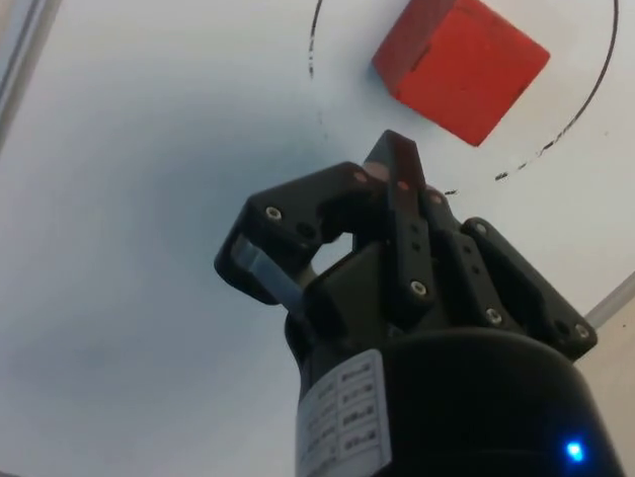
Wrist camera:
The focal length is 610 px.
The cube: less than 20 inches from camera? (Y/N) Y
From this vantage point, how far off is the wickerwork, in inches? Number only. not found
